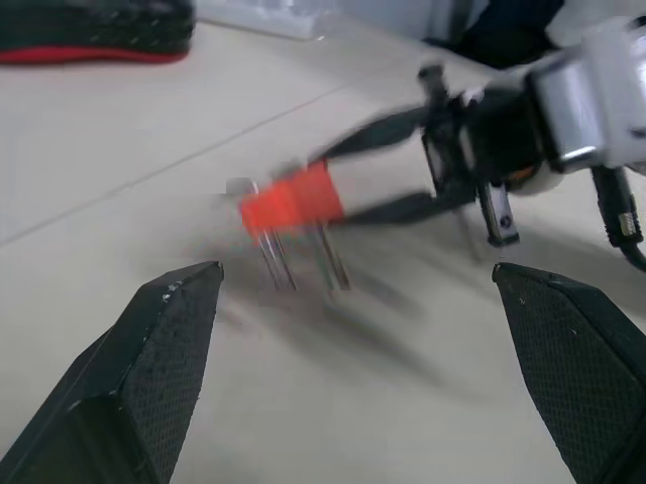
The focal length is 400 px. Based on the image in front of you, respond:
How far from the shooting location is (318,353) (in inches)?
7.45

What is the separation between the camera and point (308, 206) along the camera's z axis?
0.580ft

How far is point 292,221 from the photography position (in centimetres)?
17.9

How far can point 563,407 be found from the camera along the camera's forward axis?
0.242 feet

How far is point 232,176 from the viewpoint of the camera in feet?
0.916

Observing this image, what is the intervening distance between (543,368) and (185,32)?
45.2 cm

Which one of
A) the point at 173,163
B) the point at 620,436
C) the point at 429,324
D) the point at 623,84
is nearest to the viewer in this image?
the point at 620,436

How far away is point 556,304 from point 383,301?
14.7cm

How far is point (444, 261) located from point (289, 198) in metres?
0.123

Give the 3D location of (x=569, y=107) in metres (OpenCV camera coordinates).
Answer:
(0.090, -0.051, 0.145)

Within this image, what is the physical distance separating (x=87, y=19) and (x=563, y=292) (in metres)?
0.419

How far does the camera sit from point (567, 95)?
145 millimetres

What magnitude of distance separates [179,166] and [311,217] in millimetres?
142

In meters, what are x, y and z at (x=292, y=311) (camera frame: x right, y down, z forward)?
(-0.016, 0.034, 0.203)

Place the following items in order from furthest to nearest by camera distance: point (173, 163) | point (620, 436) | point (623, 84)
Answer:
point (173, 163)
point (623, 84)
point (620, 436)

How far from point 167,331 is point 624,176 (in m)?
0.232

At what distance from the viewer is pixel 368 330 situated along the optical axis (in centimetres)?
20.5

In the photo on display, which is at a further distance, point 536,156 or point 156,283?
point 536,156

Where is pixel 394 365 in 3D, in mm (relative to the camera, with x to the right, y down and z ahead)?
(34, 58, 193)

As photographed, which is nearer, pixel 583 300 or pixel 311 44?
pixel 583 300

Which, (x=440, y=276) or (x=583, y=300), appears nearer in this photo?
(x=583, y=300)

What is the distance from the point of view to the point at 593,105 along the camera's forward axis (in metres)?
0.142

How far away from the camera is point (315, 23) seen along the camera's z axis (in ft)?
1.768
